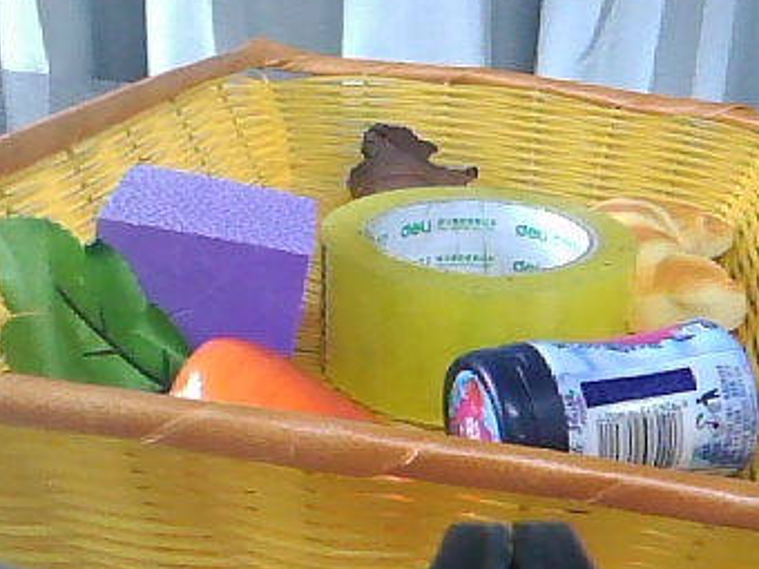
Question: Width of the purple block please. Roughly is fine.
Answer: 5 cm

